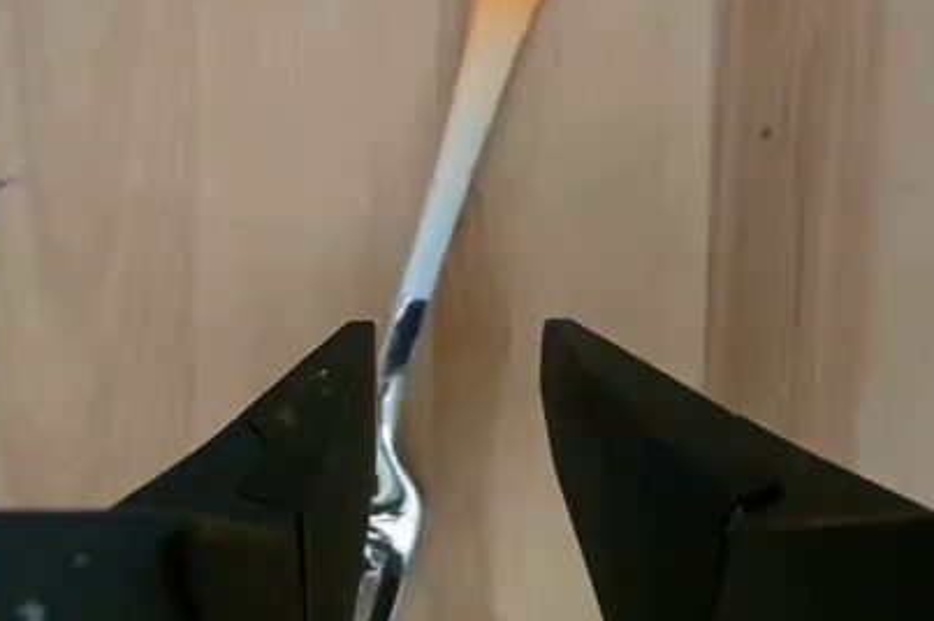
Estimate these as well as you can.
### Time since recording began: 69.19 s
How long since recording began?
69.19 seconds

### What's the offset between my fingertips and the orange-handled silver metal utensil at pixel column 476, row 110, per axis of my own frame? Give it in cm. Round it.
Should be 1 centimetre to the right, 3 centimetres up and 5 centimetres forward.

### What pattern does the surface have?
It has a light brown wood grain with darker streaks and a few small dark marks.

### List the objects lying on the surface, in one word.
Utensil

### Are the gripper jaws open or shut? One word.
Open

